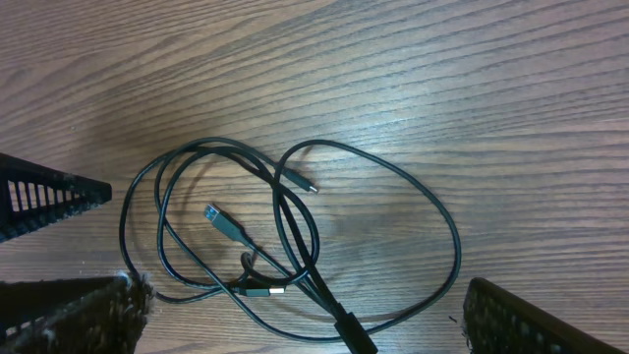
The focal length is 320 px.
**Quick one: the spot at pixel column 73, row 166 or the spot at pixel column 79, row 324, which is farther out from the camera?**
the spot at pixel column 73, row 166

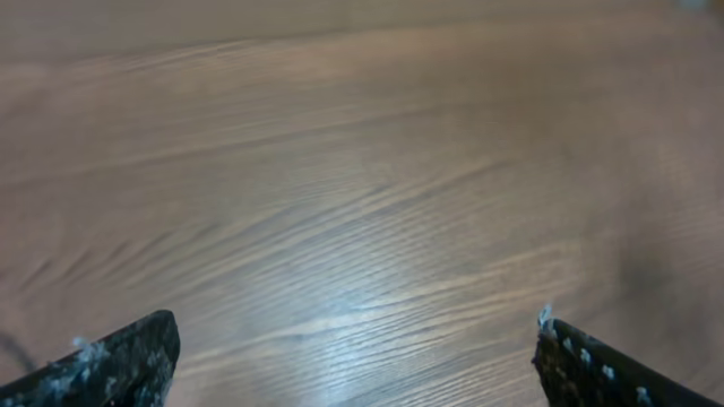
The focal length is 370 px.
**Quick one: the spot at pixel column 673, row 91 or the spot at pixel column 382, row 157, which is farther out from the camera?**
the spot at pixel column 673, row 91

